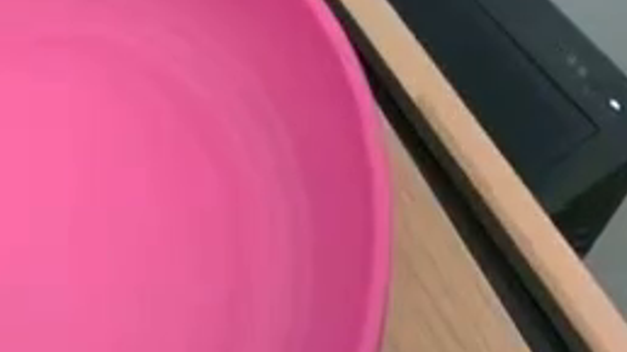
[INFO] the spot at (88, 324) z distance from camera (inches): 7.6
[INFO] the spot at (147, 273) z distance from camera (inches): 7.7
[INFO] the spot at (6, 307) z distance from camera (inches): 7.8
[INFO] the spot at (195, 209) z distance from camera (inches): 7.8
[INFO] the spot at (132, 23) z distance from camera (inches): 8.3
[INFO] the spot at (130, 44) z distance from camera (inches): 8.3
